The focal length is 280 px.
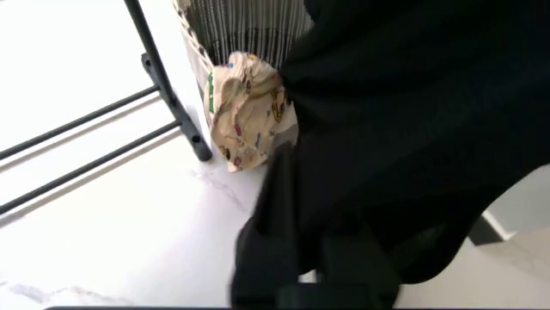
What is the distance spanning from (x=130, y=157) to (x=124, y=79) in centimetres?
26.8

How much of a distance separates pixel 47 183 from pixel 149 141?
10.21 inches

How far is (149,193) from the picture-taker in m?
0.727

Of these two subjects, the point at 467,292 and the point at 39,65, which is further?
the point at 39,65

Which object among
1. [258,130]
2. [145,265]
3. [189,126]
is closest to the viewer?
[258,130]

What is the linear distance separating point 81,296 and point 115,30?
2.638ft

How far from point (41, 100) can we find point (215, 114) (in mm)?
755

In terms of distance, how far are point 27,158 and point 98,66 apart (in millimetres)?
331

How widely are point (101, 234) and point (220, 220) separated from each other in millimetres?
281

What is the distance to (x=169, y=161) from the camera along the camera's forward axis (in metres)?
0.768

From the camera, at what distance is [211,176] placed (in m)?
0.762

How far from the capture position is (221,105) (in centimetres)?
33.2

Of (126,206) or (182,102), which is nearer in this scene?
(126,206)

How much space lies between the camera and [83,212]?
69.1cm

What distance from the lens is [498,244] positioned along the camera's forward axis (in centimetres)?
77.5

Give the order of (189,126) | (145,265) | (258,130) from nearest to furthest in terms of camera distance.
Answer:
1. (258,130)
2. (145,265)
3. (189,126)

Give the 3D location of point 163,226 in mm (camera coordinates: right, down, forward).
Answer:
(-266, 167, 697)

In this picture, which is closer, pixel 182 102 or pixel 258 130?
pixel 258 130

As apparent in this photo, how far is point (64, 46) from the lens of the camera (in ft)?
2.909

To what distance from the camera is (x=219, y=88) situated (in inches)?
12.91

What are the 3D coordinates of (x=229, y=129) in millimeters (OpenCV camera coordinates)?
(-53, -36, 357)

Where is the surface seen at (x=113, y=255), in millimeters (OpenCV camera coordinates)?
(-368, 227, 658)

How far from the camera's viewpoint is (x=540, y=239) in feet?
2.603
